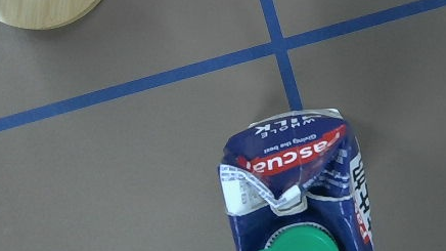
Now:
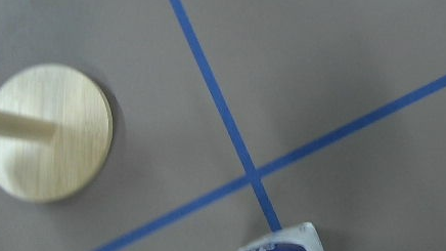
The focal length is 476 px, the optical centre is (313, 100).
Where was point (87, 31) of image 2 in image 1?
out of view
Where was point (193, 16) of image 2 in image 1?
out of view
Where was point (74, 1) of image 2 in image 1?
out of view
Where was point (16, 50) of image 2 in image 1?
out of view
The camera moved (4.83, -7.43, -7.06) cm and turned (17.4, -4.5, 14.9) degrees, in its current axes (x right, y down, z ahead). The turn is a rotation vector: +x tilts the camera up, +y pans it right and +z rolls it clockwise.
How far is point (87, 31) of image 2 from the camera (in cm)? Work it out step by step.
In image 1: out of view, so can't triangulate
Estimated depth ≈ 54.4 cm
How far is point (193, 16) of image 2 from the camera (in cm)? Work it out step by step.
In image 1: out of view, so can't triangulate
Estimated depth ≈ 53.3 cm
